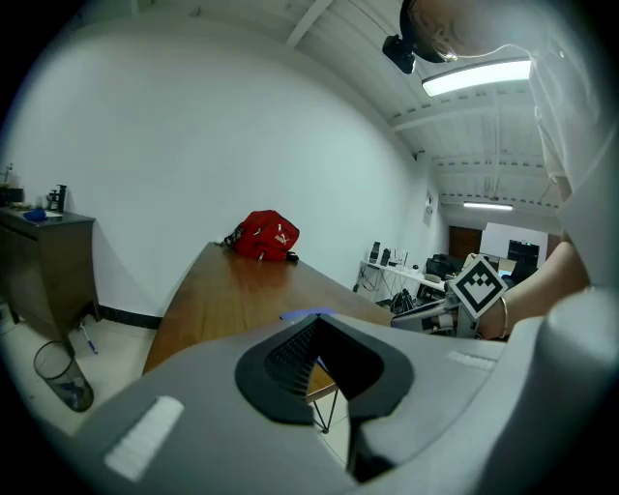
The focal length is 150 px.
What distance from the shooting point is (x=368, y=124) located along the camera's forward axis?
1336 mm

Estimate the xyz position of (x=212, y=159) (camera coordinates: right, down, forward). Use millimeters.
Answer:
(-625, -547, 728)

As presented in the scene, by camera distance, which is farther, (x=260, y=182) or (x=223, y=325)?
(x=260, y=182)

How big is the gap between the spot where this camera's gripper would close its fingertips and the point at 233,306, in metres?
0.27

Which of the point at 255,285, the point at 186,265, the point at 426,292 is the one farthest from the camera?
the point at 426,292

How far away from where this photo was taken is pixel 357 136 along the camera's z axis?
1282 mm

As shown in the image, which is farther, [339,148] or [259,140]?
[339,148]

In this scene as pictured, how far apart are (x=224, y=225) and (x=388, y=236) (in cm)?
189.4

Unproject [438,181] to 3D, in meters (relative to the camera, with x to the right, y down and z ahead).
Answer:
(2.680, -1.384, 2.375)

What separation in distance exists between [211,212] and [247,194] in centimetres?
25.7

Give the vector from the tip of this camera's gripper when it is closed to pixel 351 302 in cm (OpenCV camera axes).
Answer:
(12.6, 13.9, 36.3)

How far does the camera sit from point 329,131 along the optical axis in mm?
1107

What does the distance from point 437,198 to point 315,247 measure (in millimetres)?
3004

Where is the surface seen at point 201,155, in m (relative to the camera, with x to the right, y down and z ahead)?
(-0.684, -0.565, 0.687)

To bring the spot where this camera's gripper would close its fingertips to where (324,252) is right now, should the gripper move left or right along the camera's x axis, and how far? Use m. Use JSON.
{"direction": "right", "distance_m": 0.103}

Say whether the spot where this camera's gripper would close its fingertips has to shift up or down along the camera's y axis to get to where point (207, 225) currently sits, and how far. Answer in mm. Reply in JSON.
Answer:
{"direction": "up", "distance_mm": 183}

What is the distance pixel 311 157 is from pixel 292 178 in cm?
26.1

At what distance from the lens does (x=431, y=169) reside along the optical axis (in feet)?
6.78

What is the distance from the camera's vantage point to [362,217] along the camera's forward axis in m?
1.51

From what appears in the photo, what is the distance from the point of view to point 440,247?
3.56 metres

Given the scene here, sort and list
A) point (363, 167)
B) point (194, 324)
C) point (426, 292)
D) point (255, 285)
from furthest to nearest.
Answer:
point (426, 292)
point (363, 167)
point (255, 285)
point (194, 324)

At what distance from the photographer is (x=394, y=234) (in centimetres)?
195.2

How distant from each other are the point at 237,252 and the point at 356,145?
1483 mm

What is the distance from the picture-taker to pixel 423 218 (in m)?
2.03

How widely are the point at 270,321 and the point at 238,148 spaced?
1.03m

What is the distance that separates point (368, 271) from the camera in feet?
5.40

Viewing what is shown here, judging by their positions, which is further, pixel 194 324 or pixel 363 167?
pixel 363 167
